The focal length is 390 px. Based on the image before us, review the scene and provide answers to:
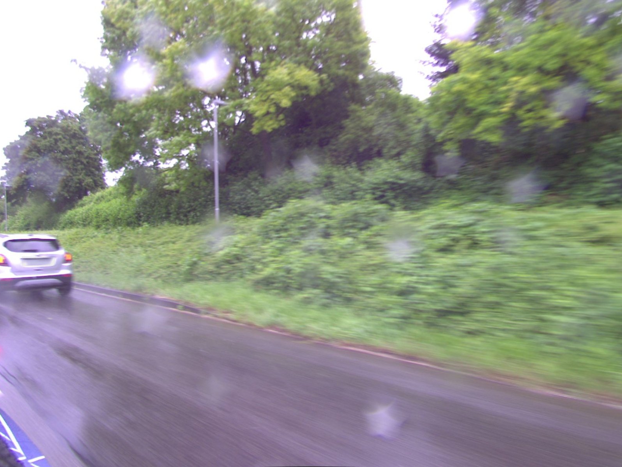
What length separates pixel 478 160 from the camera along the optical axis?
14922 millimetres

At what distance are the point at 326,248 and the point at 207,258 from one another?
13.7 ft

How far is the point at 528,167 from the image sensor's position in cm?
1275

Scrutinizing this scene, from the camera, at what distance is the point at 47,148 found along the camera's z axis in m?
38.6

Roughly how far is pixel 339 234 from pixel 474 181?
7.89 meters

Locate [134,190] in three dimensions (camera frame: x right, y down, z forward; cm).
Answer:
(-1249, -298, 2751)

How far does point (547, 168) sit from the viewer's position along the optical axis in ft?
42.4

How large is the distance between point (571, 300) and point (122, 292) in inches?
383

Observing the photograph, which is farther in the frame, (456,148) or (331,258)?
(456,148)

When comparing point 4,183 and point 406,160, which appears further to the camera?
point 4,183

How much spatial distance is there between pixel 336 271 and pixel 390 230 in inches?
85.1

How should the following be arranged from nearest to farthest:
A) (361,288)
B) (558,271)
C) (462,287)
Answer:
(558,271) < (462,287) < (361,288)

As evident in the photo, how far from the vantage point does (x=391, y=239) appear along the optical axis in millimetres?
8372

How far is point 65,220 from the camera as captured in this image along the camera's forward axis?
1420 inches

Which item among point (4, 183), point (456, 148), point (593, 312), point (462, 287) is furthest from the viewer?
point (4, 183)

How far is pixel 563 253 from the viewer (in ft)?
17.8

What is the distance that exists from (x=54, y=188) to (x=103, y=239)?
2502cm

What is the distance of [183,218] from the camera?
22.8 metres

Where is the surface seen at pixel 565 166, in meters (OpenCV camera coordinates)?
(8.03, -2.04, 12.18)

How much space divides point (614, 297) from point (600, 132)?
30.6 ft

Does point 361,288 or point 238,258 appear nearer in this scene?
point 361,288

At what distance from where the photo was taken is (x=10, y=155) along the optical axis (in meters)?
38.0

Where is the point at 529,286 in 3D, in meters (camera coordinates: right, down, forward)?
(2.88, 0.68, 5.11)
